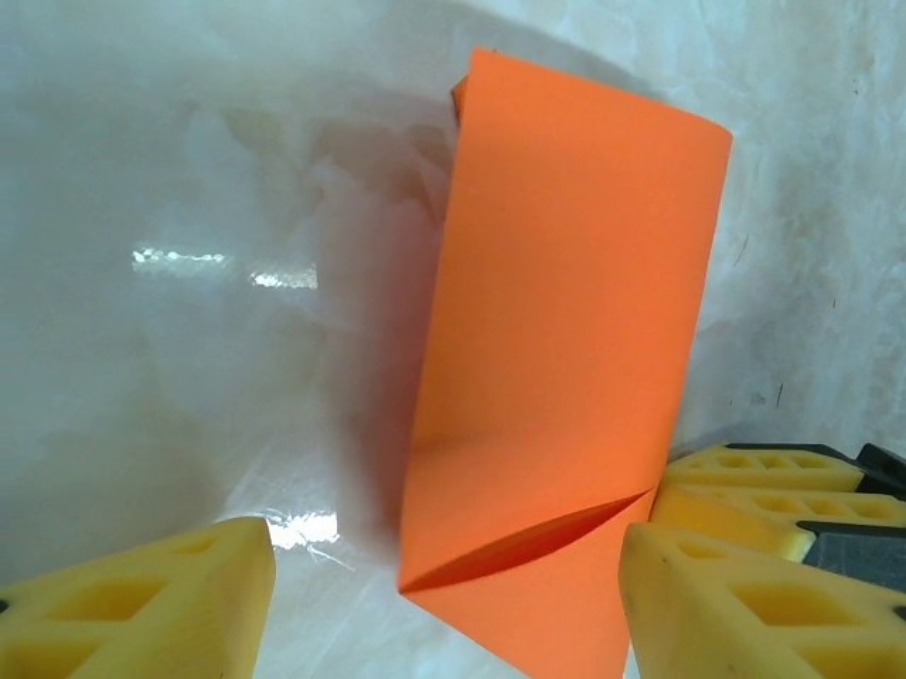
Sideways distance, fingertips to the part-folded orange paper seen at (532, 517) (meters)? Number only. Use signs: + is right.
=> +0.019
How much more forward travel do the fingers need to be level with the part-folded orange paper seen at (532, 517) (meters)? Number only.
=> 0.026
